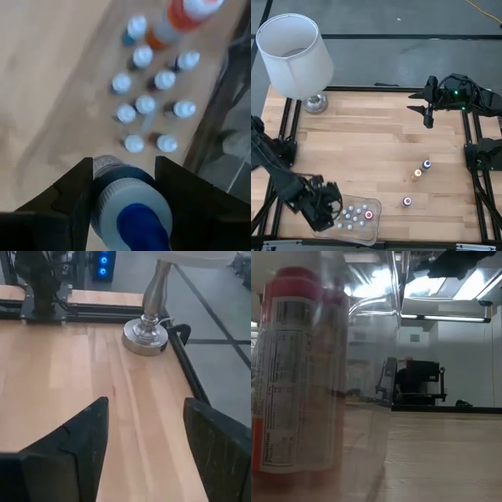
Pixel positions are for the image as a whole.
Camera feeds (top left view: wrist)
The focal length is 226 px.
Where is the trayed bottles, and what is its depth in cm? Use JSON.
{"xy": [145, 105], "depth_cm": 26.0}
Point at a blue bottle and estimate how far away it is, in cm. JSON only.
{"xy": [128, 212], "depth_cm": 7.2}
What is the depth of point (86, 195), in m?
0.08
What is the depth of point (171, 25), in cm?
20.9
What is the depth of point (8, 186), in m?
0.26
